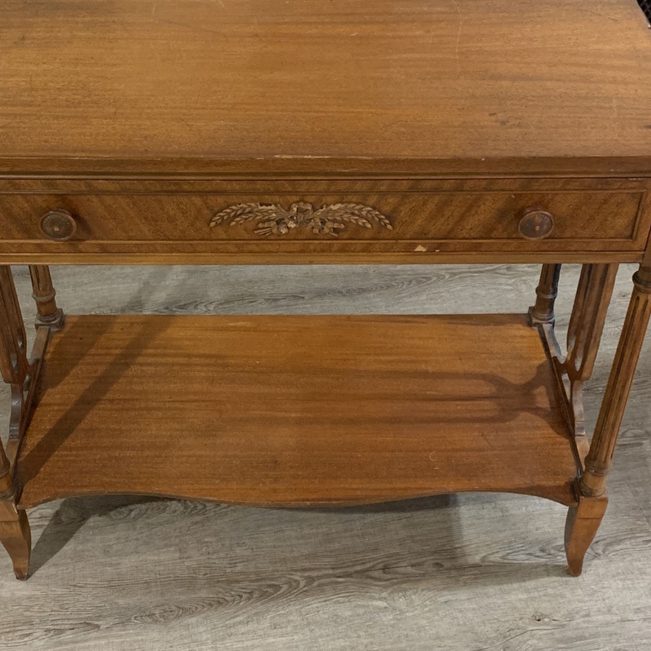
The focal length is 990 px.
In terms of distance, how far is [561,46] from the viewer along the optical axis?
1.43 metres

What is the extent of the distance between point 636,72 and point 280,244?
55 cm

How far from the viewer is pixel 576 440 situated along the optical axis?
177 cm

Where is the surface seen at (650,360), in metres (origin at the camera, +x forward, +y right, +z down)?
(2.23, 0.72, 0.08)

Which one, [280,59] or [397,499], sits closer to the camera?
[280,59]

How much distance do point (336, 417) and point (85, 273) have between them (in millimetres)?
903

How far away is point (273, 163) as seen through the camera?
48.0 inches

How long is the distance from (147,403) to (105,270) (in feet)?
2.26

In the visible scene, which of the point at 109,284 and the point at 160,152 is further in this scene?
the point at 109,284

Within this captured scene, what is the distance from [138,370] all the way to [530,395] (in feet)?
2.44

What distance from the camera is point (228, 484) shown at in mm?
1699

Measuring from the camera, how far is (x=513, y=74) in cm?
137

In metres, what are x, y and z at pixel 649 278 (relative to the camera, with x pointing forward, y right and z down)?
(1.37, 0.44, -0.07)

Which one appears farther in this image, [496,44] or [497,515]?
[497,515]

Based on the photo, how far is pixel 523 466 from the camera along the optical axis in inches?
68.4

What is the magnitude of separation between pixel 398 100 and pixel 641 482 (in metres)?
1.04

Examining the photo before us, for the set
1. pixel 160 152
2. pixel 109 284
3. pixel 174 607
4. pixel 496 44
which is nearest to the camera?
pixel 160 152

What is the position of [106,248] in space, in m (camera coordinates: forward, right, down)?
(1.31, -0.29, -0.10)

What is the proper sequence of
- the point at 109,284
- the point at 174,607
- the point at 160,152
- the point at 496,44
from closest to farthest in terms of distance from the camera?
the point at 160,152
the point at 496,44
the point at 174,607
the point at 109,284

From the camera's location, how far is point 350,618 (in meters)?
1.73

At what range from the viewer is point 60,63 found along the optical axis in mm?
1368

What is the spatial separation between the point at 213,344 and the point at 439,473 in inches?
20.3

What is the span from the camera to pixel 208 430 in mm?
1780
